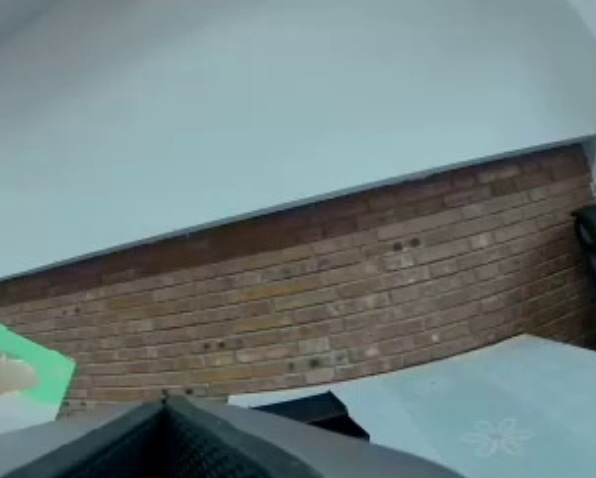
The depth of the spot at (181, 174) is 102.8 cm.
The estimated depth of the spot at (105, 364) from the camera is 103.1 cm.
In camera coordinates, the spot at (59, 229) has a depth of 97.3 cm.
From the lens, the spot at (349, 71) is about 110.4 cm away.
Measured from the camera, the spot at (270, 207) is 103.5 cm away.
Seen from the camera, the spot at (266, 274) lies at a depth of 112.8 cm.
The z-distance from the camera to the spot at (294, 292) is 112.5 cm.
